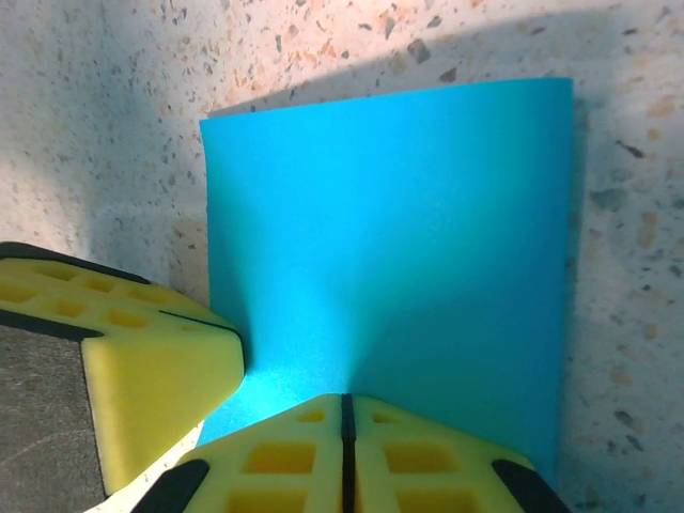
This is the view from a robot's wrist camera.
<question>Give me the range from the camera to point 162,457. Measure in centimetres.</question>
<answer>15.1</answer>
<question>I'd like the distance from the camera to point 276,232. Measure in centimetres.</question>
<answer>9.8</answer>
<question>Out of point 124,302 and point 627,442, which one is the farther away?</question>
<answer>point 124,302</answer>
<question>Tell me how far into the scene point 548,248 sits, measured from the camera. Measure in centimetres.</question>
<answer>6.2</answer>
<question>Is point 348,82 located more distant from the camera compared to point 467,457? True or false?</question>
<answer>True.</answer>
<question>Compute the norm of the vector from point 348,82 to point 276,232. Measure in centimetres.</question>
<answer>3.6</answer>
